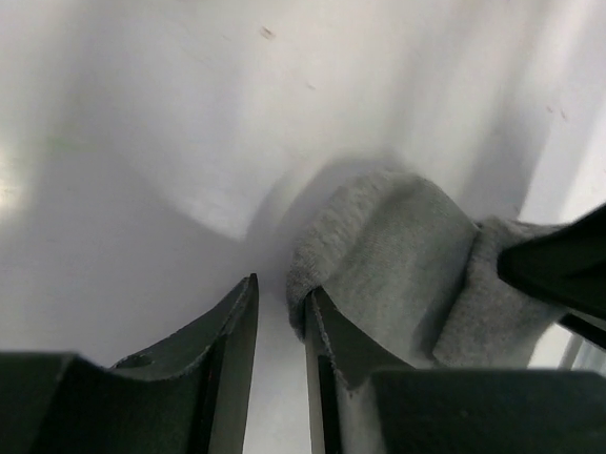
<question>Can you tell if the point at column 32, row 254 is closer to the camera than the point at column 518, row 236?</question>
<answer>yep</answer>
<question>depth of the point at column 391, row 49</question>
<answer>6.4 inches</answer>
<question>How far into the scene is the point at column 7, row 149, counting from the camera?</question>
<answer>4.2 inches</answer>
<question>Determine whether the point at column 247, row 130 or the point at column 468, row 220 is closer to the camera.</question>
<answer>the point at column 247, row 130</answer>
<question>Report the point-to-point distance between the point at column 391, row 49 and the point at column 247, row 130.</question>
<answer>2.7 inches</answer>
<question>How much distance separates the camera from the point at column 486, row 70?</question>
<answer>7.5 inches</answer>
